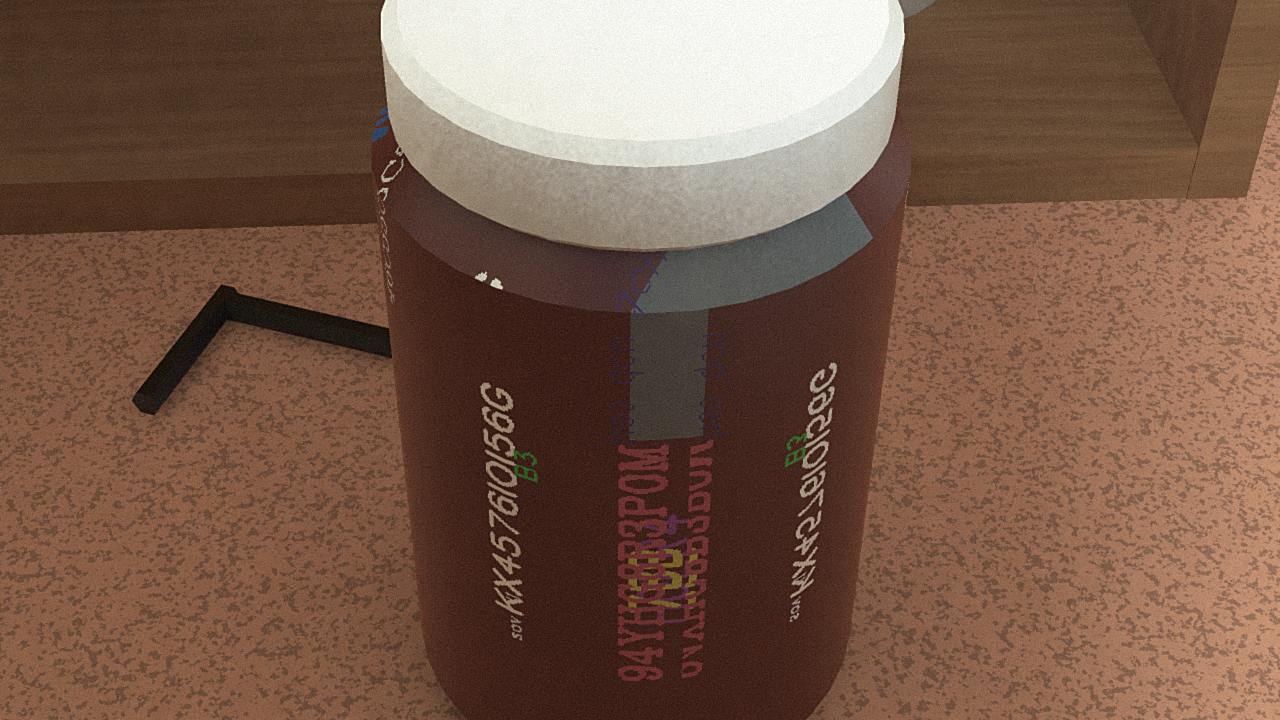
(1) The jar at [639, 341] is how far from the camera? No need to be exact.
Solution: approximately 0.21 meters
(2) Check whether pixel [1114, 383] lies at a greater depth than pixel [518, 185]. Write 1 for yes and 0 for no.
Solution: 1
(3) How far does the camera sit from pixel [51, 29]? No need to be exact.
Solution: approximately 0.40 meters
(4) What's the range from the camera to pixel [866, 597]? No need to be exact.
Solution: approximately 0.30 meters
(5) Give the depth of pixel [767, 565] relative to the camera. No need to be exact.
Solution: approximately 0.24 meters
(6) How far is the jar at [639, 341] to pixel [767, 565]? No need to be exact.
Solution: approximately 0.05 meters
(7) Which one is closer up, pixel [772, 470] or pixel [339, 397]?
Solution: pixel [772, 470]
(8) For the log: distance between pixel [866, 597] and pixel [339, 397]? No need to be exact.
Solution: approximately 0.10 meters
